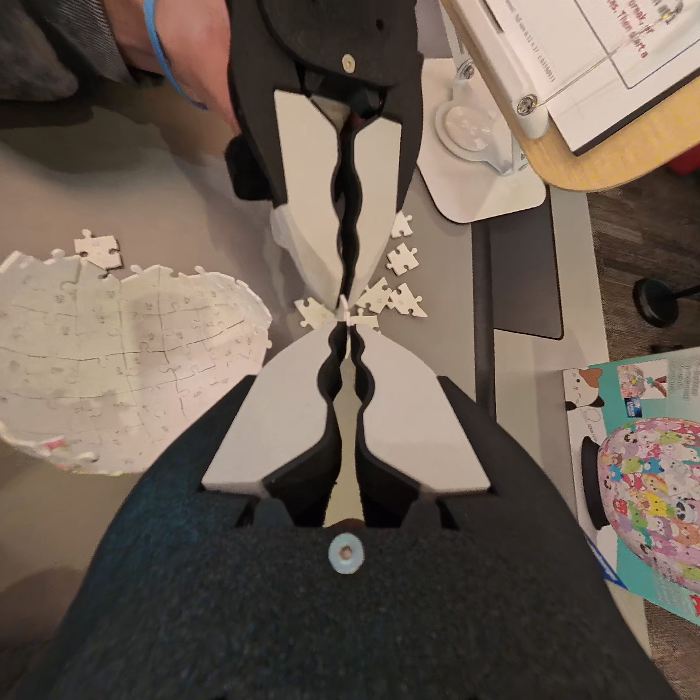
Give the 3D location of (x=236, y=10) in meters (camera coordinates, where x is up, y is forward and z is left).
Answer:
(0.119, 0.103, 0.040)

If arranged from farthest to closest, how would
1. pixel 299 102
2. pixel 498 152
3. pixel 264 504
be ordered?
pixel 498 152 > pixel 299 102 > pixel 264 504

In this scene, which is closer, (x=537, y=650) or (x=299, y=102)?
(x=537, y=650)

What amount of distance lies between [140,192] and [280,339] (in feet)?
0.57

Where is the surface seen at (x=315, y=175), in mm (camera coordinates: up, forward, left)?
(77, 129, 15)

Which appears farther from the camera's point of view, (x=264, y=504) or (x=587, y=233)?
(x=587, y=233)

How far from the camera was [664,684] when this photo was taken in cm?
4.1

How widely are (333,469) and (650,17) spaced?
0.981ft

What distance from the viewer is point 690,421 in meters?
0.22

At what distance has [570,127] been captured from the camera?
0.20 m

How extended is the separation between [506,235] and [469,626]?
0.39m

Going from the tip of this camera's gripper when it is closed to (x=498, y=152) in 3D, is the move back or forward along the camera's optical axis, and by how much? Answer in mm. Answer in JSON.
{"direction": "forward", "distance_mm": 218}

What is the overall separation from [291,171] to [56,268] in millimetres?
141

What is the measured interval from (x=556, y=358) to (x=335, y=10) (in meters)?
0.35

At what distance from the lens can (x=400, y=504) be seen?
70 mm

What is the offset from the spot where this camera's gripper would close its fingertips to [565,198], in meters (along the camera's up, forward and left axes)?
(0.189, 0.245, -0.285)

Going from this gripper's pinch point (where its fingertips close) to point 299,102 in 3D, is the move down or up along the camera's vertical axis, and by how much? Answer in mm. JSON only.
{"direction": "up", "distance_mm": 91}

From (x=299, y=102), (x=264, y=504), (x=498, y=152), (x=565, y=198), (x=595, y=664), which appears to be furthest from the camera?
(x=565, y=198)

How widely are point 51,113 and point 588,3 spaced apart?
404 mm

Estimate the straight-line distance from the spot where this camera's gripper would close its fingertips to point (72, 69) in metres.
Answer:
0.29

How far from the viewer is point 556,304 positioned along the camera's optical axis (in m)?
0.34

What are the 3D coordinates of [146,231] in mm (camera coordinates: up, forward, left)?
(99, 247, 171)

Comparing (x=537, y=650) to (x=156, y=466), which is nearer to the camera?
(x=537, y=650)

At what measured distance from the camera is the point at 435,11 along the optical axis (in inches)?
15.96

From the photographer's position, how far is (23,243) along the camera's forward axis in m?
0.22

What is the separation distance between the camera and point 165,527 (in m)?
0.06

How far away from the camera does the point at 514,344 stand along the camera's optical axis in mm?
316
